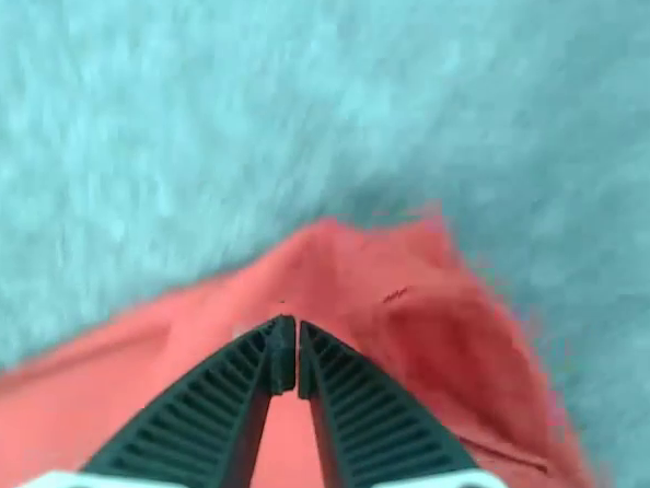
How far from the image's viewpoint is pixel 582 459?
0.168m

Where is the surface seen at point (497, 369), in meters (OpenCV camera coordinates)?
(0.053, 0.038, 0.150)

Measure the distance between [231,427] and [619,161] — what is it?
0.141 meters

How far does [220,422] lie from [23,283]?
0.098 meters

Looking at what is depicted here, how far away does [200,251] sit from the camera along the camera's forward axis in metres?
0.155

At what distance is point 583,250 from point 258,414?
0.117m

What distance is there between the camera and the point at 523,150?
154mm

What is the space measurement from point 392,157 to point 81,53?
0.096 metres

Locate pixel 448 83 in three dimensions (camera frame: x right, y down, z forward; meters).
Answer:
(0.037, -0.049, 0.150)

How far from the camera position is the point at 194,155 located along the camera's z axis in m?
0.150

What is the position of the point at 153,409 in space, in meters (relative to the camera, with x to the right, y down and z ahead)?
(-0.033, 0.032, 0.095)

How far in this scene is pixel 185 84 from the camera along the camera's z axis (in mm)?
147

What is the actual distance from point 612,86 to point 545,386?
98mm

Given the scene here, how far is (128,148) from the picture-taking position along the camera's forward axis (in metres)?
0.149

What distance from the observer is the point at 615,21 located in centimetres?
14.9

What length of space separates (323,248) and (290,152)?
31 millimetres

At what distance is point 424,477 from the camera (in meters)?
0.080

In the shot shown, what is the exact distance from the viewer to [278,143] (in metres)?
0.151
